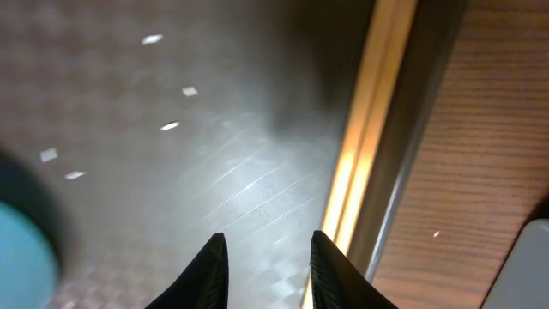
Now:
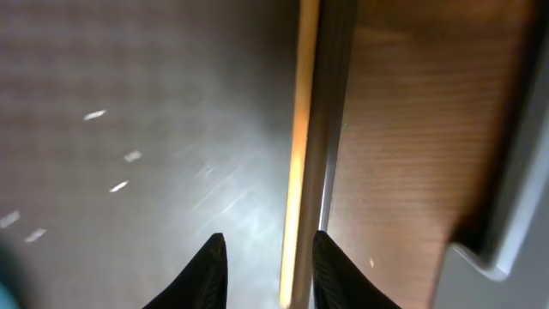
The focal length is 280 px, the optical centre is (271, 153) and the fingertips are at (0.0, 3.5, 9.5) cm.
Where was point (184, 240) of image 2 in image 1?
[225, 201]
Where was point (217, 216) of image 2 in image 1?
[268, 174]
